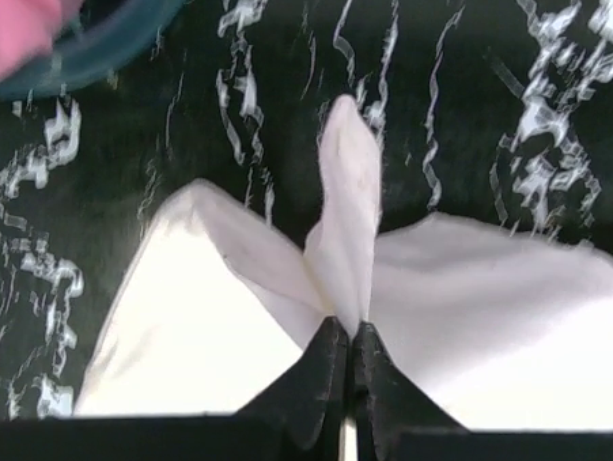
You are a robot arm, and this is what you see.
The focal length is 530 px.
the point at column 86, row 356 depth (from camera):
288 millimeters
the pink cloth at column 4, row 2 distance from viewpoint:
185 millimeters
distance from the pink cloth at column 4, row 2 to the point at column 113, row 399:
194 millimeters
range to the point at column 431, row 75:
276 millimeters
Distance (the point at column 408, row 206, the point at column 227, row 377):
135 millimeters
